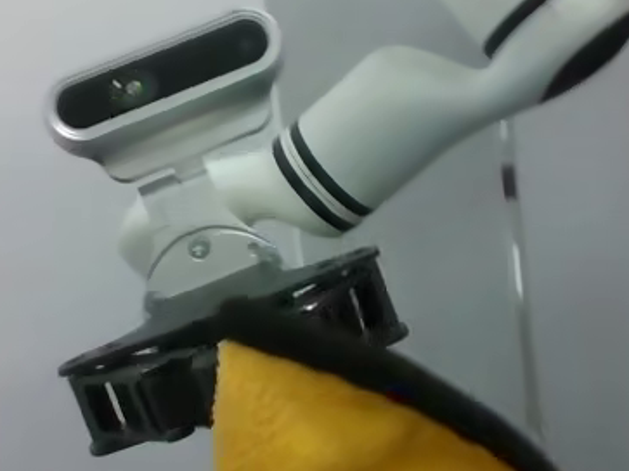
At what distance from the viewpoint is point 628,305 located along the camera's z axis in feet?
4.289

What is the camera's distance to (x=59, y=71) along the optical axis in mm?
774

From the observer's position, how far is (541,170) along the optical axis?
1.218 m

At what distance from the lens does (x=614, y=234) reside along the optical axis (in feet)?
4.147

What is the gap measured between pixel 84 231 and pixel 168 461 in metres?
0.201

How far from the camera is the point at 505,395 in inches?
50.84

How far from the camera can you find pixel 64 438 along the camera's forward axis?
827 mm

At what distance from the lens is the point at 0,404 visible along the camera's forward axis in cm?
81.2

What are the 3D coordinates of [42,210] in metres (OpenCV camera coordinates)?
(-0.205, -0.019, 0.790)

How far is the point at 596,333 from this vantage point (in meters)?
1.315

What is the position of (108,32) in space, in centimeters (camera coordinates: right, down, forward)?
(-15.1, -15.0, 77.6)

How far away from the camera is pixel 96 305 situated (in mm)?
811

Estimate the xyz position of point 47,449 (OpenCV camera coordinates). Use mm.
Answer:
(-212, 170, 826)
